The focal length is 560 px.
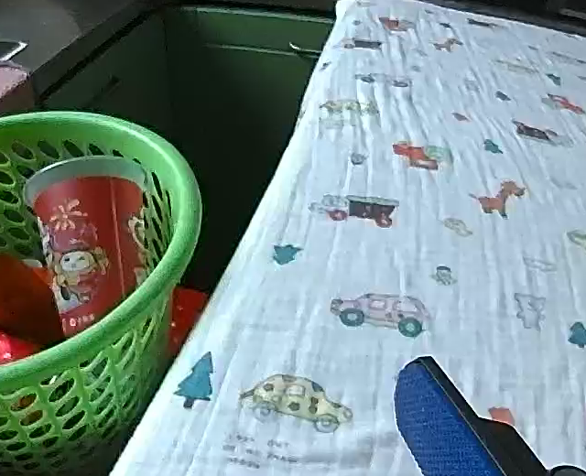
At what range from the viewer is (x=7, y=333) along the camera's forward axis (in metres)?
0.362

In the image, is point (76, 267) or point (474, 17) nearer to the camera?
point (76, 267)

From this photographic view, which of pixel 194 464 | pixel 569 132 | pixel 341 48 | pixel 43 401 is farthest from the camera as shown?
pixel 341 48

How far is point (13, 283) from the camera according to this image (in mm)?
351

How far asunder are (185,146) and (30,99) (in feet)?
1.549

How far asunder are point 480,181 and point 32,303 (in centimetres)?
33.1

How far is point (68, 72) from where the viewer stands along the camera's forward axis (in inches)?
25.12

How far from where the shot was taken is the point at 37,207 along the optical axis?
1.160ft

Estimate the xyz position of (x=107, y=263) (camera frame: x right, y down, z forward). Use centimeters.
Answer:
(-11.5, 1.6, 34.0)

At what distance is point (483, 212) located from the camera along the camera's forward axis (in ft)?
1.227

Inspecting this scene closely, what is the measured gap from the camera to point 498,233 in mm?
358

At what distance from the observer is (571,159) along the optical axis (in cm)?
43.3

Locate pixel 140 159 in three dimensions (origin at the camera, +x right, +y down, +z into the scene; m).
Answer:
(-0.112, -0.058, 0.405)

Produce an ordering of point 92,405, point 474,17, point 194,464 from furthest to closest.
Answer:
point 474,17, point 92,405, point 194,464

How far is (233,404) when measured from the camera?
0.256 metres

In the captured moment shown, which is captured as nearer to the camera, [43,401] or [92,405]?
[43,401]

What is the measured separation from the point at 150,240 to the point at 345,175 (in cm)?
14.4

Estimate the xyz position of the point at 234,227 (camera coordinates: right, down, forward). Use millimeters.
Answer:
(-114, -21, 1110)

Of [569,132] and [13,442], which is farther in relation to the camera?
[569,132]

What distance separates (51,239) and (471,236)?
0.894 ft

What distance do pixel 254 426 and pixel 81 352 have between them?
0.291 ft

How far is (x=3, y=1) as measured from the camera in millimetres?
752

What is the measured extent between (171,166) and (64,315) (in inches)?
4.82
